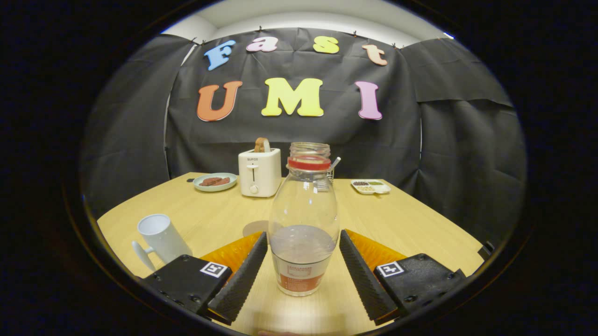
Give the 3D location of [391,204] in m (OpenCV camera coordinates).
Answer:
(0.292, 0.119, 0.439)

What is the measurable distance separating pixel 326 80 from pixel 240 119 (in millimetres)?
574

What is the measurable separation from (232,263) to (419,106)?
1269 mm

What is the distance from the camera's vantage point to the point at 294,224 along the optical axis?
10.5cm

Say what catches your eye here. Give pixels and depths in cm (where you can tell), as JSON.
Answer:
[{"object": "white cup", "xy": [161, 240]}, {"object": "white toaster", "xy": [259, 171], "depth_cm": 47.9}, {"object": "round brownish coaster", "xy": [254, 227], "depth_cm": 32.8}, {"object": "bench", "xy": [411, 224], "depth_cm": 31.5}, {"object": "small divided tray", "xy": [371, 186], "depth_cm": 55.6}, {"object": "plate", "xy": [215, 188], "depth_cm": 51.6}]

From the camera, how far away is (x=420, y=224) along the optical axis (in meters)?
0.305

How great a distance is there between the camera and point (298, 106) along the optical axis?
777 mm

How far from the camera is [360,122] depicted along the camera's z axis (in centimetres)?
78.1

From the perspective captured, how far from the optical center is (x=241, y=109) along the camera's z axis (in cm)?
77.4

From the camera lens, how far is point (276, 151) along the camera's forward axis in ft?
1.862

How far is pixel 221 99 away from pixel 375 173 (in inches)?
42.95

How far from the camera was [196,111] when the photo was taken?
2.491ft

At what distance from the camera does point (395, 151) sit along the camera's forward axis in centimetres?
81.9

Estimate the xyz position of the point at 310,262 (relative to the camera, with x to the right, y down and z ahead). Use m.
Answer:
(0.006, 0.085, 0.107)

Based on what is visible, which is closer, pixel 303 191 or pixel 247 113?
pixel 303 191

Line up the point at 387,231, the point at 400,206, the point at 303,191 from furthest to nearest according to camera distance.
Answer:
the point at 400,206, the point at 387,231, the point at 303,191

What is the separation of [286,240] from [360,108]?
0.889 m

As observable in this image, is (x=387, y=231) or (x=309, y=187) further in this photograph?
(x=387, y=231)
